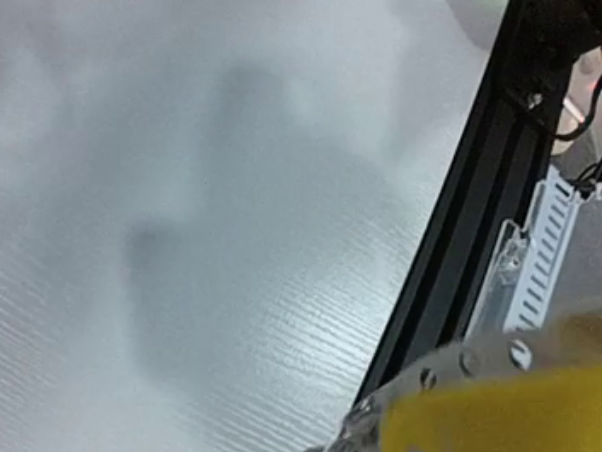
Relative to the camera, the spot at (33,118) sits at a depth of two hundred eighty-four millimetres.
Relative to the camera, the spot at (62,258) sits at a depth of two hundred eighty millimetres.
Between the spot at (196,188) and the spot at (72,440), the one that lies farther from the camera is the spot at (196,188).
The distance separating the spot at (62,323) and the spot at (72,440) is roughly sixty millimetres.
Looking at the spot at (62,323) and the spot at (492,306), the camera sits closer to the spot at (62,323).
